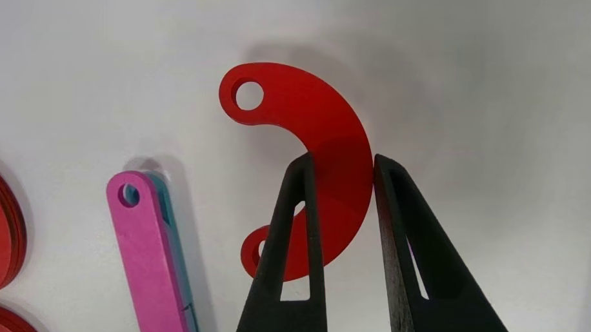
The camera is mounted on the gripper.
Depth comparison between pixel [239, 234] and pixel [522, 31]: which is farther? Return JSON.

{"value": "pixel [239, 234]"}

Pixel [434, 191] or pixel [80, 128]: which one is nearer the camera? Return JSON.

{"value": "pixel [434, 191]"}

Which lies at the greater depth: pixel [182, 138] or pixel [530, 213]? Return JSON.

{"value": "pixel [182, 138]"}

Please report the distance between the lens and pixel [356, 94]. I need it in centimetres. Round it. Return JSON.

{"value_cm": 15}

